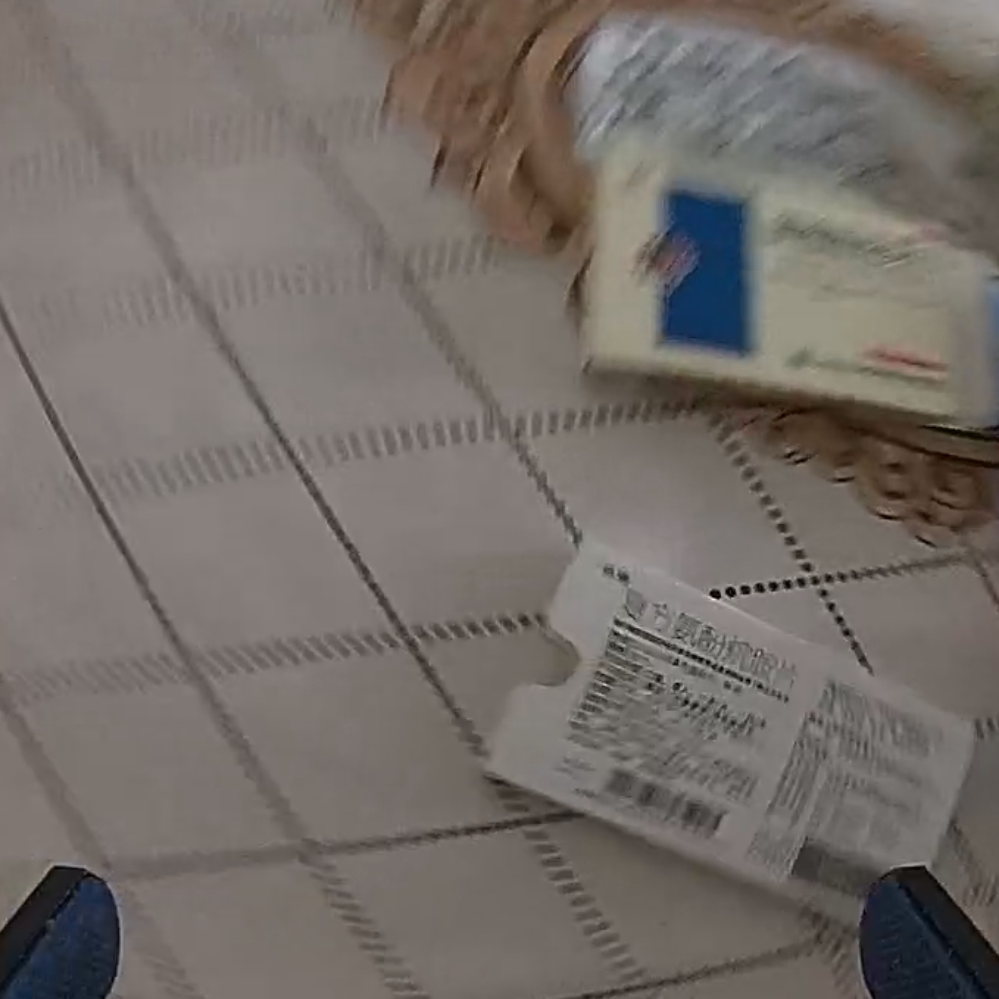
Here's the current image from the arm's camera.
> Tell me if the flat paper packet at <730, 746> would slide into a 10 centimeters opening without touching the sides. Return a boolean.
true
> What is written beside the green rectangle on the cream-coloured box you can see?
The rectangle on the cream-coloured box is blue, not green, and the writing beside it is too blurred to read.
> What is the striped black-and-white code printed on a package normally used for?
Scanning to identify the product
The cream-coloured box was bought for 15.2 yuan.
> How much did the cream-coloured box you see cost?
15.2 yuan
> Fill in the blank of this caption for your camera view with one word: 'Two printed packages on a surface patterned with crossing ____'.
Lines
